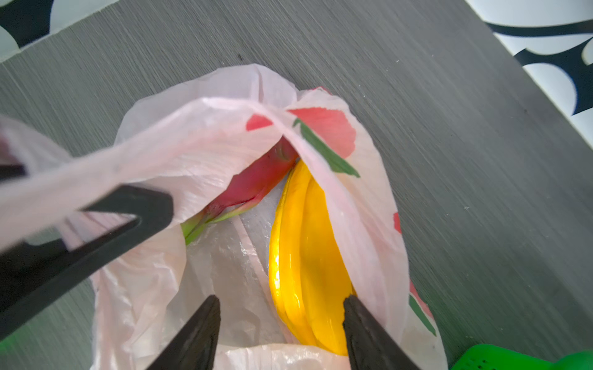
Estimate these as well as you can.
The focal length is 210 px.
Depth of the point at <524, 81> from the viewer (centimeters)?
I'd say 31 centimeters.
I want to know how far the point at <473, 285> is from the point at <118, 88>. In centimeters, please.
Close to 48 centimeters.
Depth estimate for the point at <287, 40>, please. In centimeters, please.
Its depth is about 28 centimeters.
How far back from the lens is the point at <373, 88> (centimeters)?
It's about 28 centimeters away.
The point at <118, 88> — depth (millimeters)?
I'd estimate 251 millimeters.
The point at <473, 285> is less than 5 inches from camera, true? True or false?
false
